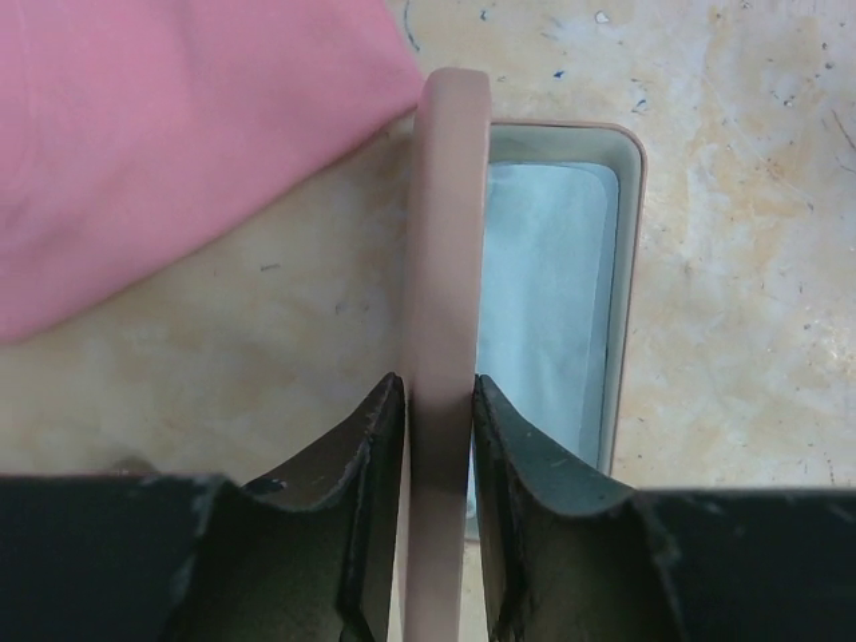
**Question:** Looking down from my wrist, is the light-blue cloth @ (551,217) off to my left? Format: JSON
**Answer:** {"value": false}

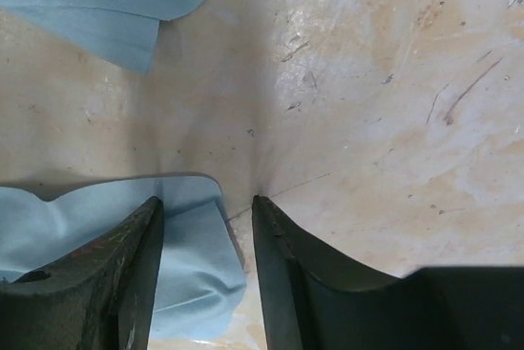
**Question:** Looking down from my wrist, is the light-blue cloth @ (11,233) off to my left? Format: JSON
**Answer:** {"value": true}

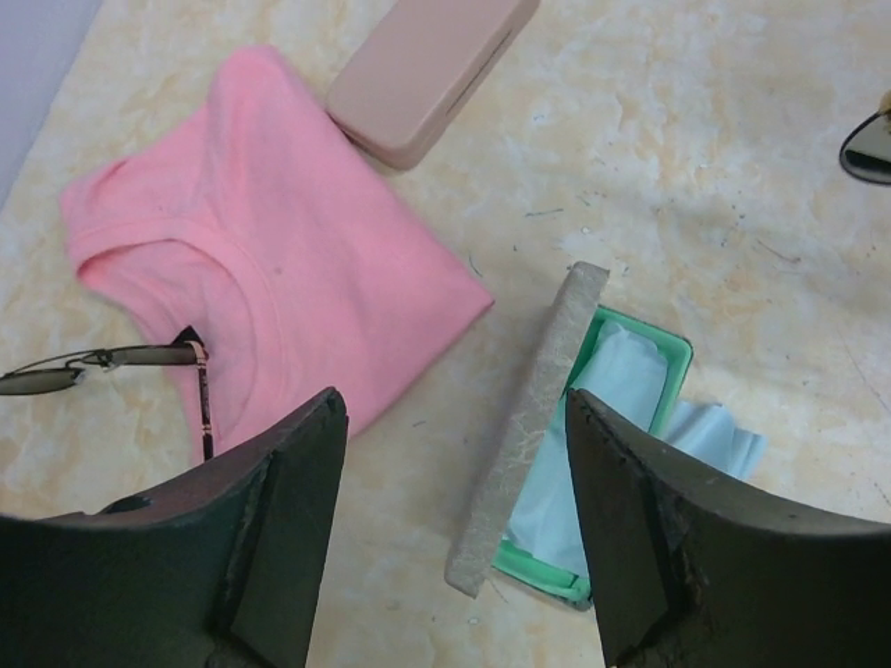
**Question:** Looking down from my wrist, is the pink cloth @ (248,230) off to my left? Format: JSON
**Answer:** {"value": true}

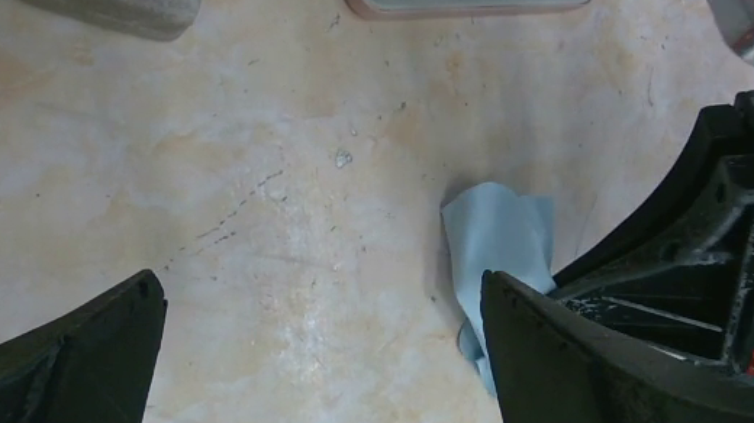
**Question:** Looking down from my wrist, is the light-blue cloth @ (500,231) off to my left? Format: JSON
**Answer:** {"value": false}

